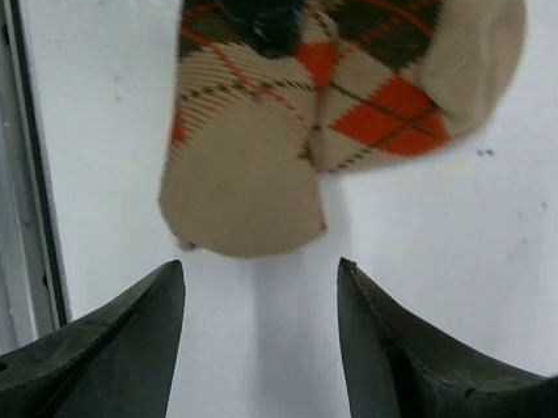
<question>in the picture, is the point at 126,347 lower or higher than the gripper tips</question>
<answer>Lower</answer>
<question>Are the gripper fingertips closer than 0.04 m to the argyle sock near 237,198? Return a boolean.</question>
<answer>True</answer>
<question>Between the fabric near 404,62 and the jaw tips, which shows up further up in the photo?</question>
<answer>The fabric near 404,62</answer>
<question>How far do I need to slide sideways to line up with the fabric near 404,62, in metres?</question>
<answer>0.049 m to the right</answer>
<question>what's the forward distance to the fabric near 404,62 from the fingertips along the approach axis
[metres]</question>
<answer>Roughly 0.071 m</answer>
